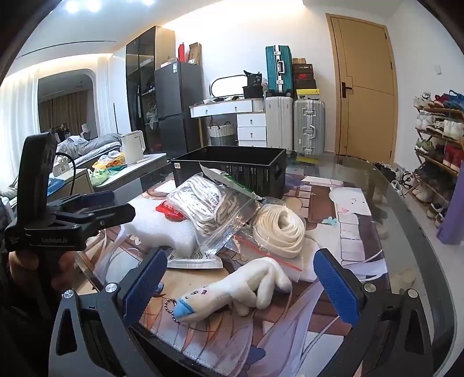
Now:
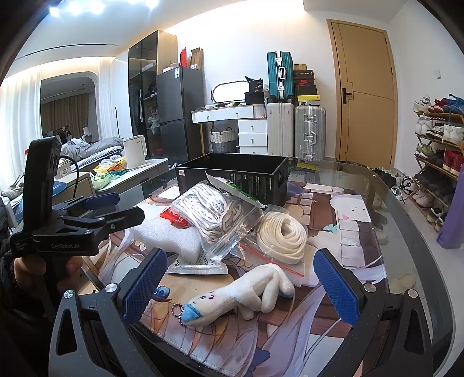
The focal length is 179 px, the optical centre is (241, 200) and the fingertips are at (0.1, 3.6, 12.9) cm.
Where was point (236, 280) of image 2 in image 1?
[230, 275]
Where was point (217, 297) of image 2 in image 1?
[210, 292]
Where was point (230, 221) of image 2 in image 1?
[225, 214]
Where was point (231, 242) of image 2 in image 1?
[226, 235]
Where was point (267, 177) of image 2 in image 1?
[264, 168]
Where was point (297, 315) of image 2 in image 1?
[294, 311]
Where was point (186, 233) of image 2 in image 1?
[181, 226]
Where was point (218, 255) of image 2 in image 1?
[213, 248]
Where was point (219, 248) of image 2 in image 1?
[214, 241]
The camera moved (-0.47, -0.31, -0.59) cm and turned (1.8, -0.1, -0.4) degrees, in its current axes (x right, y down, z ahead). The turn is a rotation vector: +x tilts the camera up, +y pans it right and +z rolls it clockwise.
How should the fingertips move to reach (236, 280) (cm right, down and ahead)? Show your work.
Match in image 1: (230, 275)
Lens distortion: small
Without the rotation = (230, 275) rotated by (-1.8, 0.1, 0.4) degrees = (230, 282)
Parallax in x = 230 − 236 = -6 px, too small to triangulate
Estimated depth ≈ 13.6 cm
Right of the camera ≈ -0.4 cm
Down from the camera ≈ 6.6 cm
From the fingertips = (right, down, depth) − fingertips = (-0.4, 6.6, 13.6) − (0.1, 3.6, 12.9) = (-0.5, 3.0, 0.7) cm
If I closed now, would that point be between the fingertips? no
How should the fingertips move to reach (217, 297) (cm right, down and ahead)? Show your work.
Match in image 1: (210, 292)
Lens distortion: too large to triangulate
Estimated depth ≈ 12.2 cm
Right of the camera ≈ -1.8 cm
Down from the camera ≈ 7.4 cm
From the fingertips = (right, down, depth) − fingertips = (-1.8, 7.4, 12.2) − (0.1, 3.6, 12.9) = (-1.9, 3.8, -0.7) cm
If I closed now, would that point be between the fingertips? no
